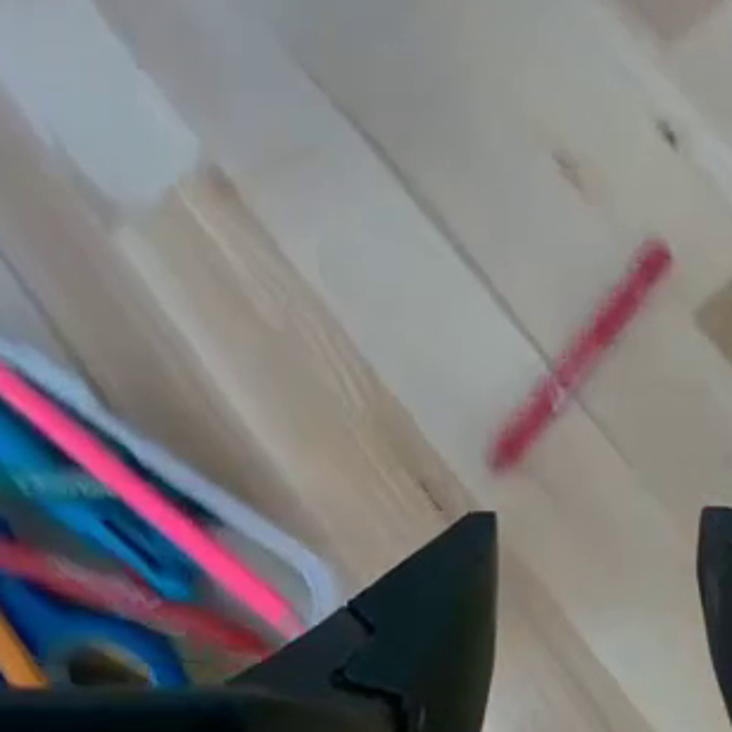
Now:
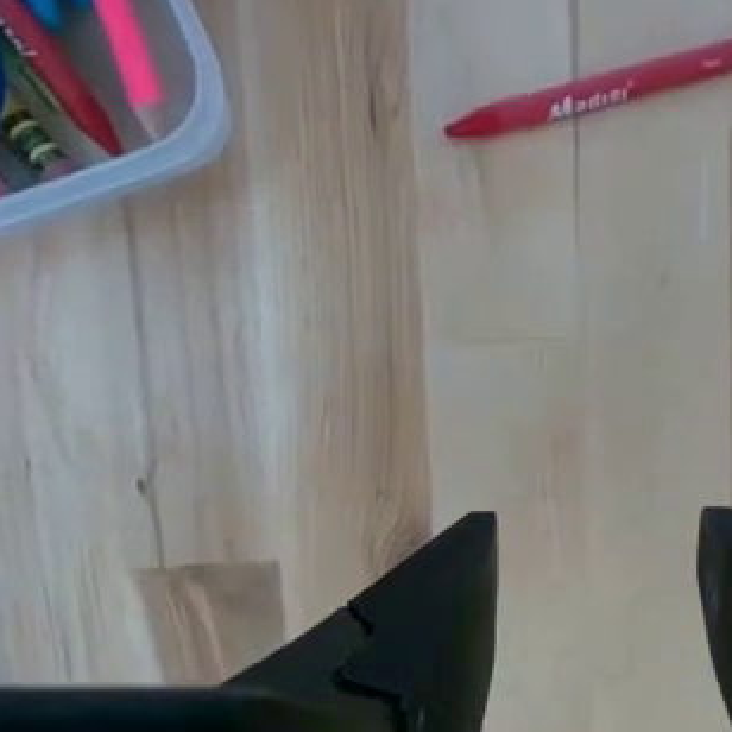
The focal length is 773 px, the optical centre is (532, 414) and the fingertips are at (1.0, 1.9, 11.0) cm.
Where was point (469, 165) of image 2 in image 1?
[524, 482]
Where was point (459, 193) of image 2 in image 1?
[533, 506]
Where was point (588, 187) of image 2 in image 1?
[620, 433]
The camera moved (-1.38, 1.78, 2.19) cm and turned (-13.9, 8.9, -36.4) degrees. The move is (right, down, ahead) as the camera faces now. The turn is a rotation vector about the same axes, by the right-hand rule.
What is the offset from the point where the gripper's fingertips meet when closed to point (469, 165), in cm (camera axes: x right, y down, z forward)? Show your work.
Same point in image 1: (524, 482)
Lens distortion: small
Corrected for the turn = (524, 482) rotated by (13.9, -8.9, 36.4) degrees = (429, 249)
Disparity in y = 249 - 165 = 84 px
Pixels from centre = 249 - 414 = -165 px
Depth = (focal length * move down - pixels from centre * move ahead) / disparity = (773 * 1.78 - (-165) * 2.19) / 84 = (1375.94 - (-361.35)) / 84 = 1737.29 / 84 = 20.7 cm
Right of the camera = (x - centre x) * depth / focal length = (469 - 532) * 20.7 / 773 = -1.7 cm
Down from the camera = (y - centre y) * depth / focal length = (165 - 414) * 20.7 / 773 = -6.7 cm
Offset = (right, down, depth) - fingertips = (-1.7, -6.7, 20.7) - (1.0, 1.9, 11.0) = (-2.7, -8.6, 9.7) cm
Would the fingertips close on that exact spot? no
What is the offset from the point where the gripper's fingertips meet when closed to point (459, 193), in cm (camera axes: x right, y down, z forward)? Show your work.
Same point in image 1: (533, 506)
Lens distortion: small
Corrected for the turn = (533, 506) rotated by (13.9, -8.9, 36.4) degrees = (422, 274)
Disparity in y = 274 - 193 = 81 px
Pixels from centre = 274 - 414 = -140 px
Depth = (focal length * move down - pixels from centre * move ahead) / disparity = (773 * 1.78 - (-140) * 2.19) / 81 = (1375.94 - (-306.6)) / 81 = 1682.54 / 81 = 20.8 cm
Right of the camera = (x - centre x) * depth / focal length = (459 - 532) * 20.8 / 773 = -2.0 cm
Down from the camera = (y - centre y) * depth / focal length = (193 - 414) * 20.8 / 773 = -5.9 cm
Offset = (right, down, depth) - fingertips = (-2.0, -5.9, 20.8) - (1.0, 1.9, 11.0) = (-3.0, -7.8, 9.8) cm
Would the fingertips close on that exact spot? no
